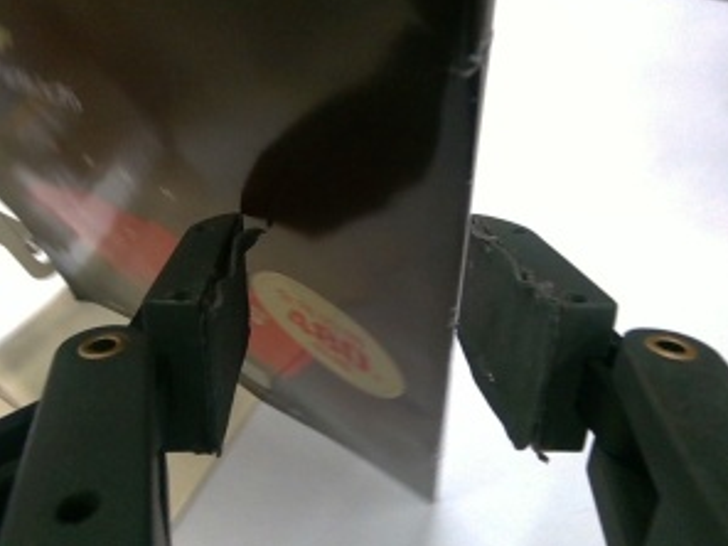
### Point column 549, row 205 or point column 552, row 114: which one is farther away from the camera?
a) point column 552, row 114
b) point column 549, row 205
a

### Point column 1, row 453 is how far from the camera?
a) 21 mm
b) 37 mm
c) 65 mm
d) 113 mm
c

### What distance separates point column 237, row 517 from point column 586, row 333?
a) 339 mm
b) 179 mm
b

### how far is it point column 552, row 114 to point column 352, row 500
a) 269 mm
b) 157 mm
a

### How long would a straight line from point column 539, row 202 to point column 1, row 453 be?
a) 126 mm
b) 287 mm
c) 190 mm
d) 433 mm
b

### Relative to point column 237, row 517, how far back does point column 539, row 202 sit?
a) 94 mm
b) 187 mm
a

### What's the distance to point column 586, row 333 from the camera position?
a) 158 mm
b) 80 mm
c) 311 mm
d) 41 mm
b

### Point column 352, row 500 — depth?
a) 213 mm
b) 382 mm
a

